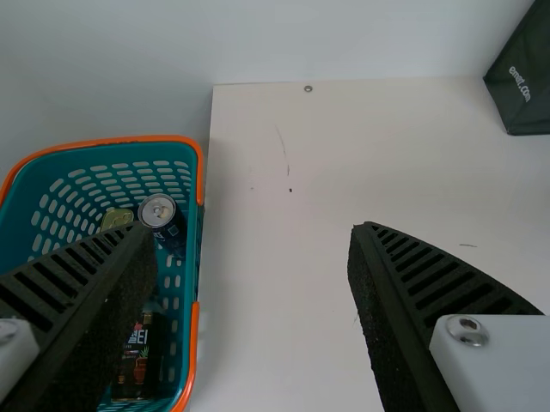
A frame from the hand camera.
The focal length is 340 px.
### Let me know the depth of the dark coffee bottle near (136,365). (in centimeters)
46.7

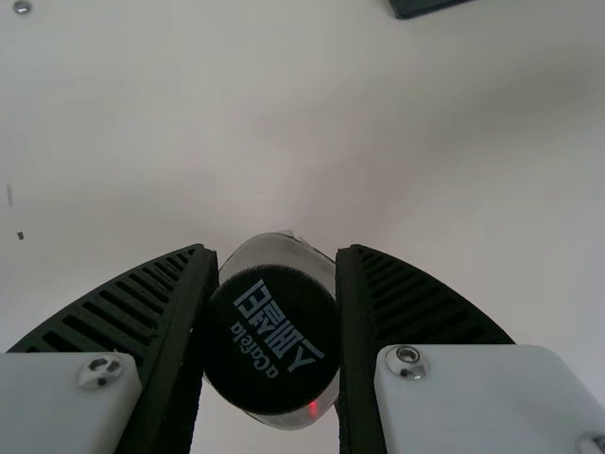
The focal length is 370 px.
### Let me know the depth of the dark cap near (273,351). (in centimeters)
9.7

